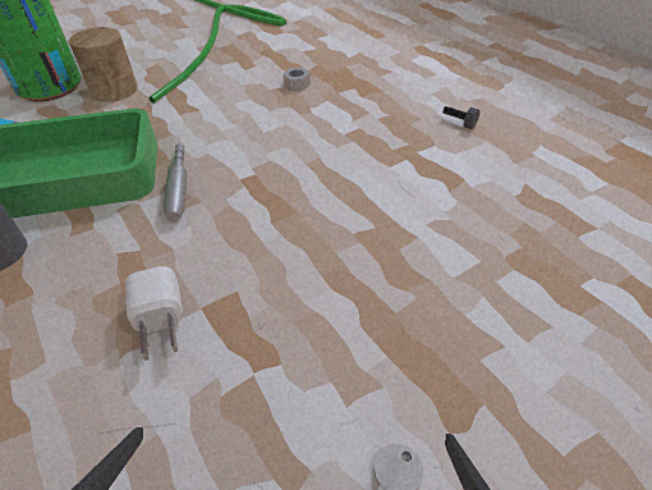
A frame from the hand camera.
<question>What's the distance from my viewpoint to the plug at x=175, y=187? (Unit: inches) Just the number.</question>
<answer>11.1</answer>
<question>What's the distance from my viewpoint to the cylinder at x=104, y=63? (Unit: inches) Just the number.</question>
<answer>14.0</answer>
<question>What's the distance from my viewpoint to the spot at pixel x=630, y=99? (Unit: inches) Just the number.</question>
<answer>14.3</answer>
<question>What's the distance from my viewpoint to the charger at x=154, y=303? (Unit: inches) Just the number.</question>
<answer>8.4</answer>
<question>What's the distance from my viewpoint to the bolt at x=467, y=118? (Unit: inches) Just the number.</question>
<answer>13.0</answer>
